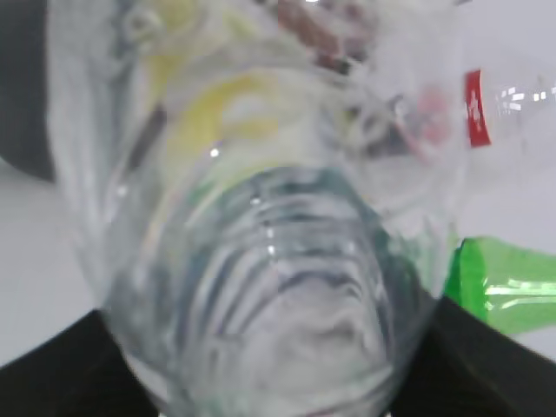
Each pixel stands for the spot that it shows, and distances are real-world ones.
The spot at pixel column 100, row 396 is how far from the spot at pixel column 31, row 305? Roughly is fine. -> Approx. 8 in.
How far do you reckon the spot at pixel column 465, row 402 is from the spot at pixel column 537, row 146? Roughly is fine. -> Approx. 16 in.
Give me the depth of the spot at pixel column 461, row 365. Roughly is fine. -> Approx. 3 in.
